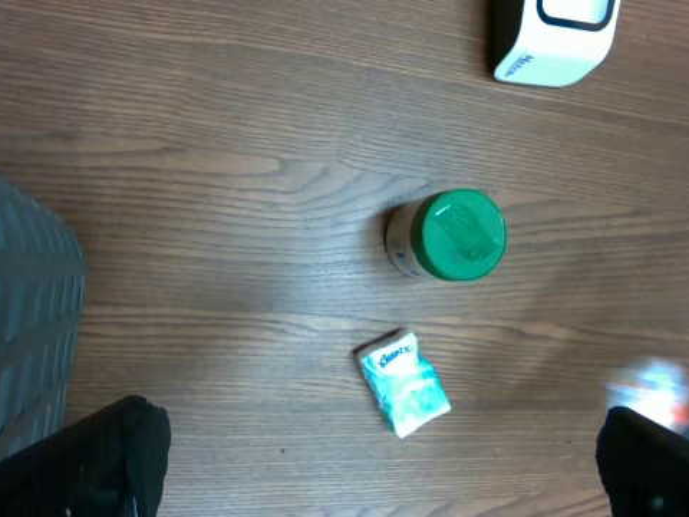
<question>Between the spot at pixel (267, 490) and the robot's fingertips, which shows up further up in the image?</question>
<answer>The robot's fingertips.</answer>
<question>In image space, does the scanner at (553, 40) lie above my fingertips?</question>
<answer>Yes.</answer>
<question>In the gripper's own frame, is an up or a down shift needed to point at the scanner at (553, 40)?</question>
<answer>Up.</answer>
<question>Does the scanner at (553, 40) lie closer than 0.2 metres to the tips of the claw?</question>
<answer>No.</answer>
